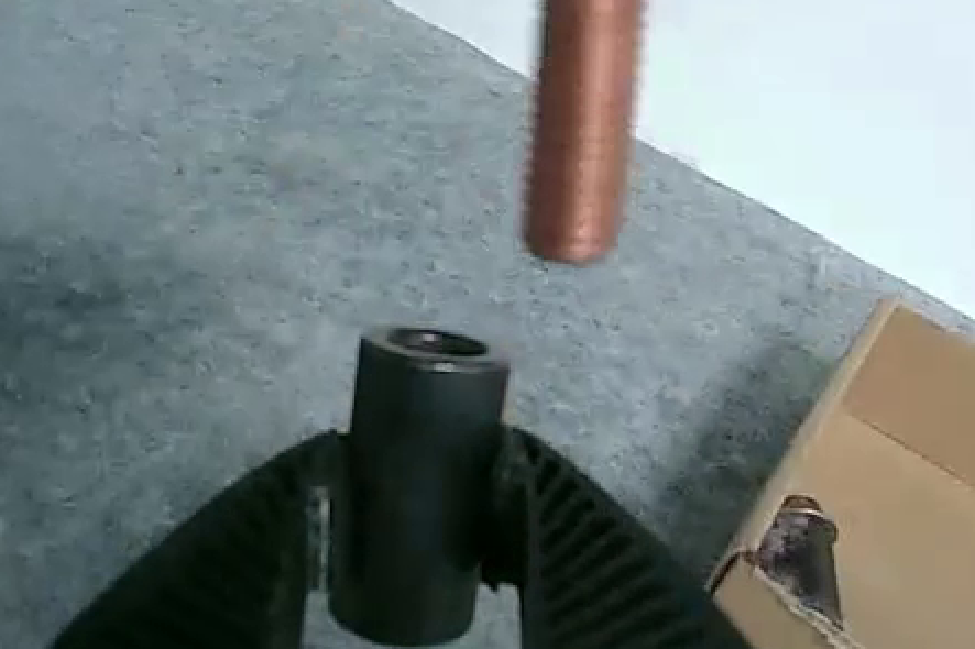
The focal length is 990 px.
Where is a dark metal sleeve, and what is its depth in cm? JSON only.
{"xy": [421, 449], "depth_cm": 11.8}
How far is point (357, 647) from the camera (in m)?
0.242
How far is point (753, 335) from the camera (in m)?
0.421
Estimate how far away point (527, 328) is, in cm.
37.1
